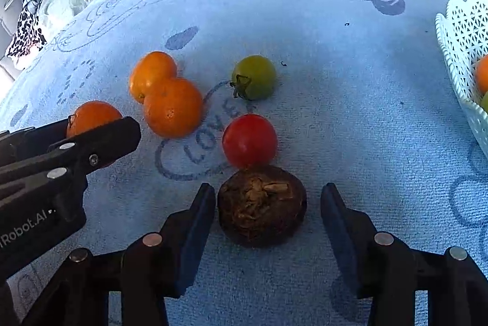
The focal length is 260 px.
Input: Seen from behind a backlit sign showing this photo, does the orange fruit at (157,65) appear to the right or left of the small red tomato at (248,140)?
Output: Right
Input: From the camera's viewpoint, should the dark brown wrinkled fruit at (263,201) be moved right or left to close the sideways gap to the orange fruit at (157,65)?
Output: Left
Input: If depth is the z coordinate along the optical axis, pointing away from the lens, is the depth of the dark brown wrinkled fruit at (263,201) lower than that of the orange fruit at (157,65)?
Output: Yes
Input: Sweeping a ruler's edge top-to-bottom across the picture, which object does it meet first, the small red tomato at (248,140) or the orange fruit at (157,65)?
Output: The orange fruit
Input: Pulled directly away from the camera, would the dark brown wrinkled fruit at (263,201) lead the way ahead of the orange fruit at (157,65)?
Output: No
